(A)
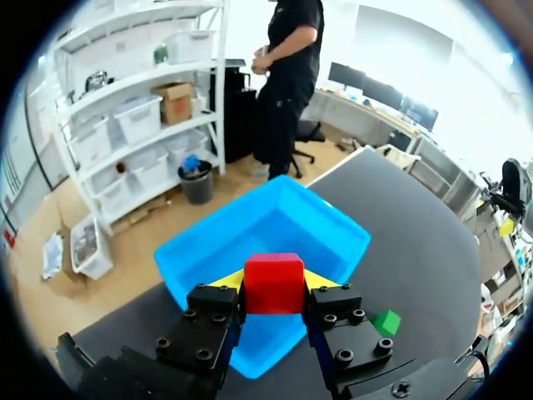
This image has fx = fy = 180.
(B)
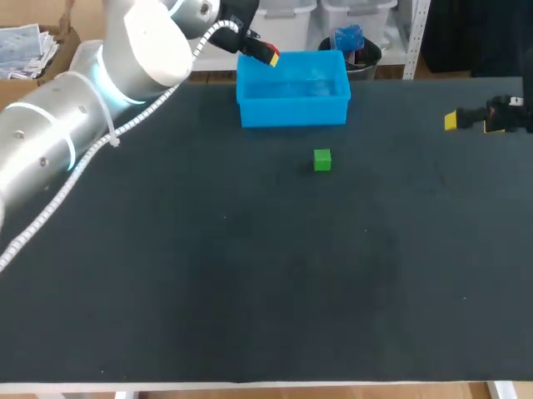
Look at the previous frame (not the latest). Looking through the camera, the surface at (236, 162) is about 67.1 in away.
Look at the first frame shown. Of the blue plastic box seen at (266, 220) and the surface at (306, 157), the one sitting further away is the surface at (306, 157).
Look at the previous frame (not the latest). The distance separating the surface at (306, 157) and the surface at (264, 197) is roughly 70.2 in.
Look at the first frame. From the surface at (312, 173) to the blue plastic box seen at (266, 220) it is 59.7 in.
